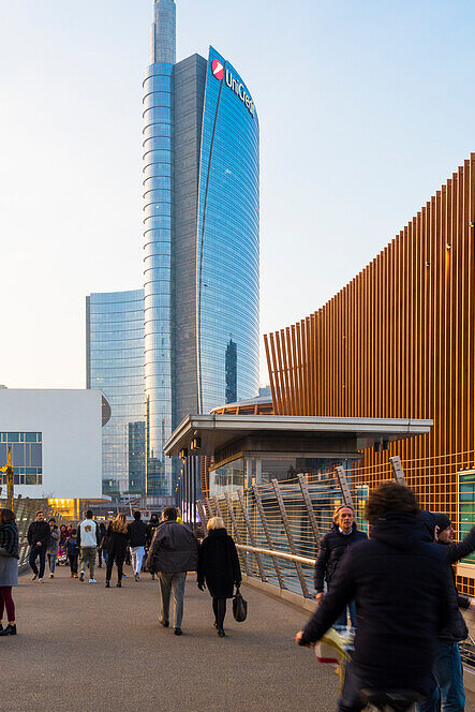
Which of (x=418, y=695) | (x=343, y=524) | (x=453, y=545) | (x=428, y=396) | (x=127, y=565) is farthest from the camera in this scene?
(x=127, y=565)

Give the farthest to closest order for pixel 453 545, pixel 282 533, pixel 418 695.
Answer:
pixel 282 533 > pixel 453 545 > pixel 418 695

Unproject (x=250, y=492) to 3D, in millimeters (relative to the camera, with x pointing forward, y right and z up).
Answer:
(21232, 278, -2956)

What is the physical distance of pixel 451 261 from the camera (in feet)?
88.0

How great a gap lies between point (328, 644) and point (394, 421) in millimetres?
19922

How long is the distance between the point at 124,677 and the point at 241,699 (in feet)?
4.88

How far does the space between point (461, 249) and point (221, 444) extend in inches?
341

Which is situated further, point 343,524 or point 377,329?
point 377,329

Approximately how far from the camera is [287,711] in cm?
716

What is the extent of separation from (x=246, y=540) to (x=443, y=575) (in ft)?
59.1

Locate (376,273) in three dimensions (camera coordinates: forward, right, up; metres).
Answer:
(32.64, 4.60, 2.70)

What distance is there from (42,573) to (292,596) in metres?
10.4

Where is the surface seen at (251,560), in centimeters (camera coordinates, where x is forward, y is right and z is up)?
(2291, 33, -477)

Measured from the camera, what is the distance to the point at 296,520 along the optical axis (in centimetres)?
1631

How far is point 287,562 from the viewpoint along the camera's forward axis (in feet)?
61.1

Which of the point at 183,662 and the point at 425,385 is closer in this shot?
the point at 183,662

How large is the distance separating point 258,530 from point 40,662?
1061 cm

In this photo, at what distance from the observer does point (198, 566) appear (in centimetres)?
1232

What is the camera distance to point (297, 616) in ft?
45.9

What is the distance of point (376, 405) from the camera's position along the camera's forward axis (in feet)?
105

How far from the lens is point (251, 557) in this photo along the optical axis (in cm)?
2286

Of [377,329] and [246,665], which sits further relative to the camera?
[377,329]

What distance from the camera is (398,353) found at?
99.2ft
